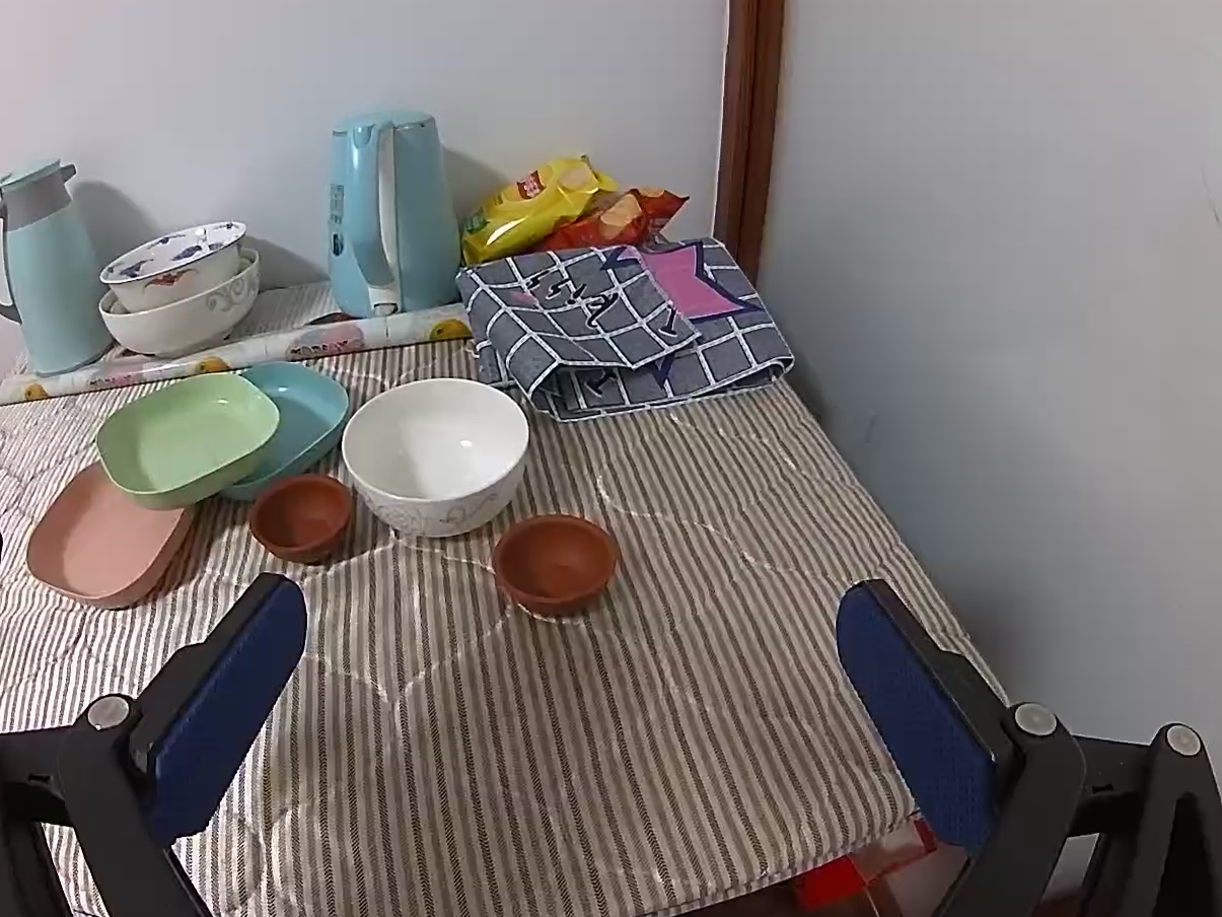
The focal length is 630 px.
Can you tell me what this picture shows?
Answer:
A two-fingered gripper is open over a striped quilted cover on which bowls, colourful plates, a folded checked cloth, a blue kettle, a jug and snack bags are set out near a wall.
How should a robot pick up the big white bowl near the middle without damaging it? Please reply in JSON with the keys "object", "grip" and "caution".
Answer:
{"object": "large white bowl", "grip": "pinch one side of the rim, with one finger inside and one outside", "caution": "use gentle force, keep it level and avoid knocking the bowls and plates beside it"}
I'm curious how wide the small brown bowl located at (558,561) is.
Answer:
It's about 7.3cm across.
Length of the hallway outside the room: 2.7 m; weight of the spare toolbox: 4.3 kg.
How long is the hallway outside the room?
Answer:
The hallway outside the room is 2.7 m long.
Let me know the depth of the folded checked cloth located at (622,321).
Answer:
The camera is 55.6cm from the folded checked cloth located at (622,321).
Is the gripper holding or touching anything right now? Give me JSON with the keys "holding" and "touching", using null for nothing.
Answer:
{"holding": null, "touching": null}
